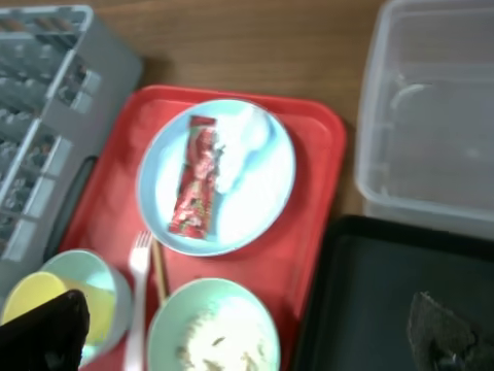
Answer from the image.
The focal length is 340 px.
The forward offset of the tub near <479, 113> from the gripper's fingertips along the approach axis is 255 mm.
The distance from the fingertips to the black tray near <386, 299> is 246 mm.
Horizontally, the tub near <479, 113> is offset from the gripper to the right.
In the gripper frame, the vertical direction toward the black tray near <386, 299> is down.
